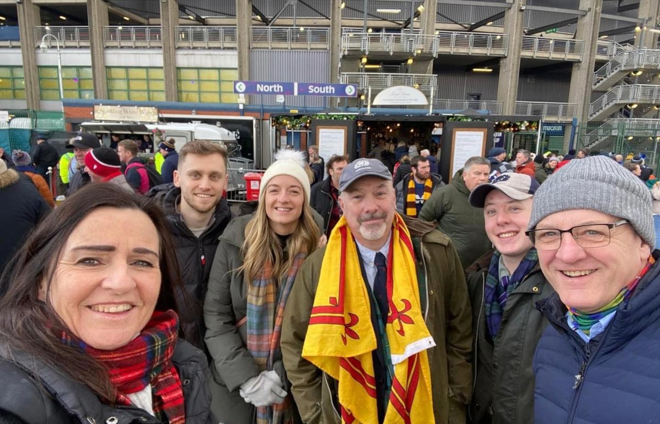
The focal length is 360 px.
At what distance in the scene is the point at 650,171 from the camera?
8.11 metres

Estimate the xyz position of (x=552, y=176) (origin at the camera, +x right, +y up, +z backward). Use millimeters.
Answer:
(825, 130, -1331)

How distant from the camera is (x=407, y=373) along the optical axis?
191 centimetres

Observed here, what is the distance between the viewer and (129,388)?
1121 millimetres

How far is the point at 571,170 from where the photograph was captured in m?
1.29

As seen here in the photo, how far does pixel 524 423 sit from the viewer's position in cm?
171

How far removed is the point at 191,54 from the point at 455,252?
26547mm

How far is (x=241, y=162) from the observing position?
14266 mm

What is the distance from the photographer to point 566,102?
30.1 metres

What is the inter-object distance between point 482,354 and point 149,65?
2791 centimetres

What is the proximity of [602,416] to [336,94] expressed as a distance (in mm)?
15152

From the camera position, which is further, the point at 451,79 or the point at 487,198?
the point at 451,79

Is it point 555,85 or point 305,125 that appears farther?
point 555,85

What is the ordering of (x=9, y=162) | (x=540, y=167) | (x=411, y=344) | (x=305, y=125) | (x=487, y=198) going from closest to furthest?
(x=411, y=344), (x=487, y=198), (x=9, y=162), (x=540, y=167), (x=305, y=125)

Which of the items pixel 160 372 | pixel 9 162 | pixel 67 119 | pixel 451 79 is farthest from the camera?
pixel 451 79

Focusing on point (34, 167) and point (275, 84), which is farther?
point (275, 84)

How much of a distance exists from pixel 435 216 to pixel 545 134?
82.1 ft

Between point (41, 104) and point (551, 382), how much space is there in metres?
33.5

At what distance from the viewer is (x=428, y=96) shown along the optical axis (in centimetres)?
2253

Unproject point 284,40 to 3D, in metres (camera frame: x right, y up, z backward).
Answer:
(-3.05, 11.40, -23.86)

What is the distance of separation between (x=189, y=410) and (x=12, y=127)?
21462mm

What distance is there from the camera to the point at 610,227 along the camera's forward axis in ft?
3.86

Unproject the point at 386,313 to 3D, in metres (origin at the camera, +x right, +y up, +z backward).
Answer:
(0.33, -0.58, -2.06)
